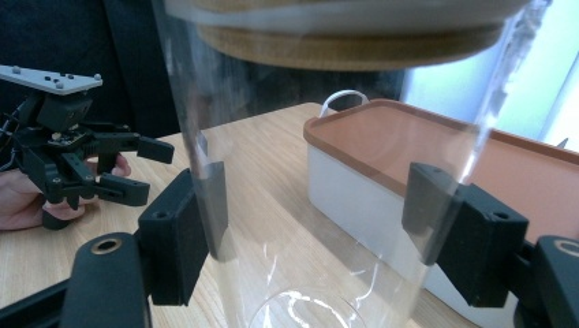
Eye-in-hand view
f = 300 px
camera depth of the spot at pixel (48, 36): 0.910 m
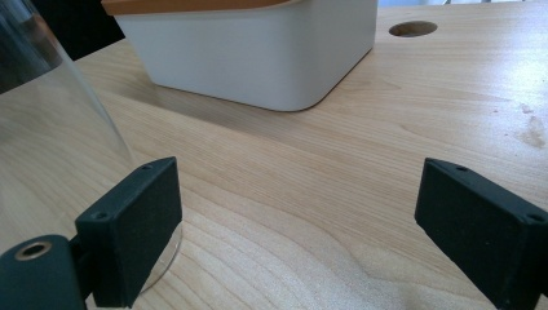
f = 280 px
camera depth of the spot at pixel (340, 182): 0.167 m
